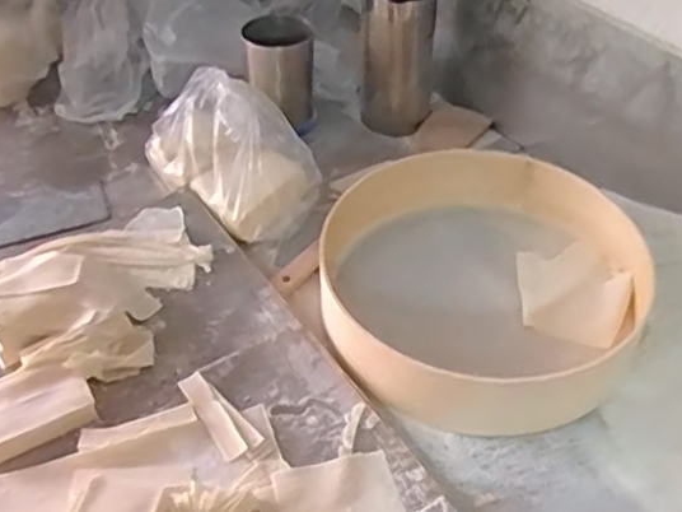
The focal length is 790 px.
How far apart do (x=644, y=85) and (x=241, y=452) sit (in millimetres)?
533

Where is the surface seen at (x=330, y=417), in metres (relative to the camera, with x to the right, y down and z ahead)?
(-0.009, 0.134, 0.658)

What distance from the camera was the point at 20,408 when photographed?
25.34 inches

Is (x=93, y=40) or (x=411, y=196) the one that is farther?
(x=93, y=40)

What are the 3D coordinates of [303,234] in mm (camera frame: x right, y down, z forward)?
(-40, -23, 849)

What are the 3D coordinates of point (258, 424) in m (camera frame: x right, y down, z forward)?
(-0.068, 0.139, 0.653)

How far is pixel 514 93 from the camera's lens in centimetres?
95.2

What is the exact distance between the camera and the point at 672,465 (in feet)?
2.136

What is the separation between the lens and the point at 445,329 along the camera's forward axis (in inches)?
29.96

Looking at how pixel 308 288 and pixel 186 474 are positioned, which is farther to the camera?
pixel 308 288

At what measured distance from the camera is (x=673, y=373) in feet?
2.302

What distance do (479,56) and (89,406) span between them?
63.1 centimetres

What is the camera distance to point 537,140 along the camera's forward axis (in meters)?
0.955

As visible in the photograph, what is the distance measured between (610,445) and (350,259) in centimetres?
30.8

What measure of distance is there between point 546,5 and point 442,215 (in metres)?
0.258

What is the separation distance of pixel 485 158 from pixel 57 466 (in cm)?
51.9

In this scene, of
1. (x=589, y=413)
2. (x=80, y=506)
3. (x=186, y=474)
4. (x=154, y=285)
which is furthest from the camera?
(x=154, y=285)

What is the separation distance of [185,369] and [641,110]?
524 mm

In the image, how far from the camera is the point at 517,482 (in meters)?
0.645

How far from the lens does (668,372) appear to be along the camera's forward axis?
0.703 m

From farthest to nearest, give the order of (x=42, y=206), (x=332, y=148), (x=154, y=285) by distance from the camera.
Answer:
(x=332, y=148), (x=42, y=206), (x=154, y=285)

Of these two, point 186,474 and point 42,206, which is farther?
point 42,206

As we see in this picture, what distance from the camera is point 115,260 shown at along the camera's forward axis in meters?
0.788
